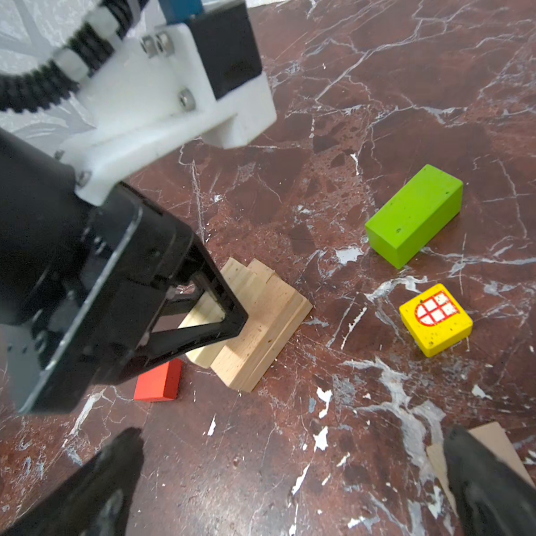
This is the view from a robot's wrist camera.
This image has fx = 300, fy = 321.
Question: The green bar is the goal: which vertical direction on screen gets the yellow cube at (437, 320) there?
Answer: up

Question: To line up with the gripper, should the green bar travel right or left across the picture?
Answer: left

Question: Does the yellow cube at (437, 320) show up to the right of the hand in the frame? (Y/N)
Answer: Y

